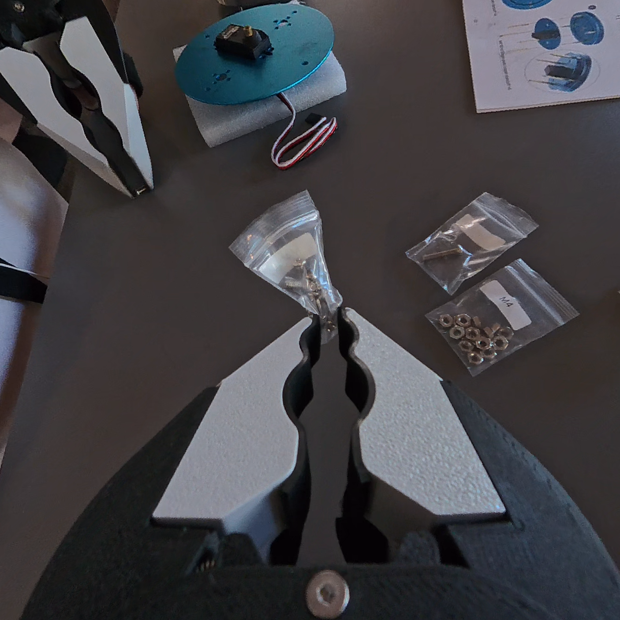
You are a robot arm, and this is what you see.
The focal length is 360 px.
depth to the dark grey tabletop near (506, 162) (centimetres):
23
depth to the white foam block near (230, 125) (centimetres):
29
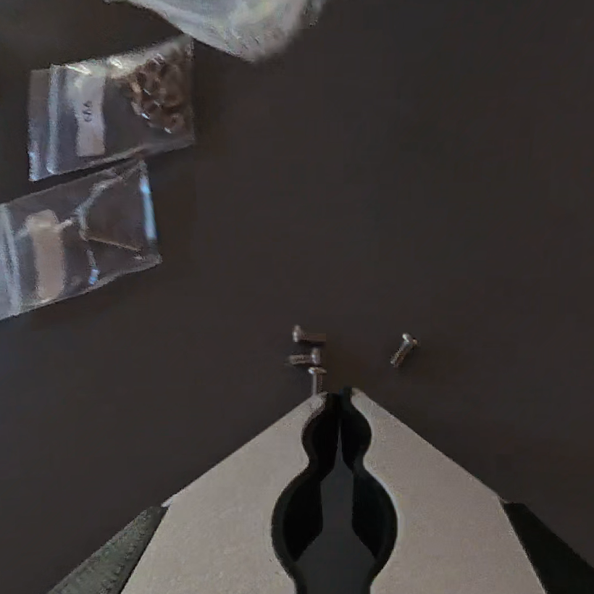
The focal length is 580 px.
depth to the spot at (407, 70) (centimetres):
20
depth to the spot at (254, 424) (centimetres):
17
